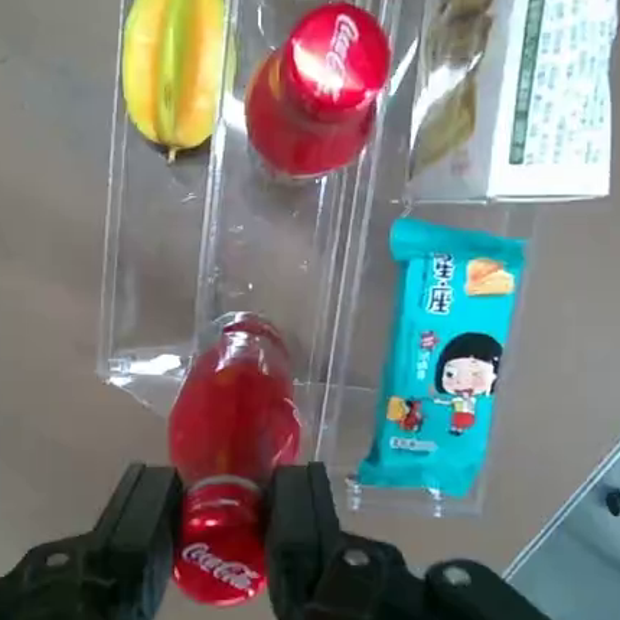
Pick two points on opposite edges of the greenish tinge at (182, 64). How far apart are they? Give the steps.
Actual size: about 6.3 cm
Edges: (123, 62), (222, 67)
Apparent size = sqrt((222 - 123)^2 + (67 - 62)^2) = 99 px
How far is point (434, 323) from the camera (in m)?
0.233
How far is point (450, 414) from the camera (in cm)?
23.9
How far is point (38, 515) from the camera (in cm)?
44.9
